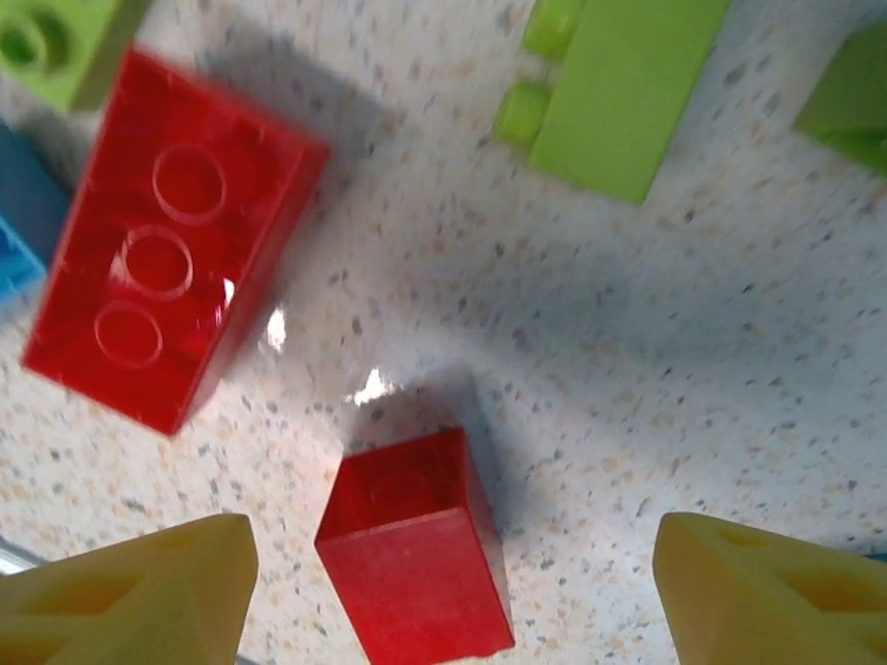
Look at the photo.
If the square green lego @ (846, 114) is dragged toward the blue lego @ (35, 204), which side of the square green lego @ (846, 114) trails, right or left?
right
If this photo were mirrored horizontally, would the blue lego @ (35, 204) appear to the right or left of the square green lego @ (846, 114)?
right
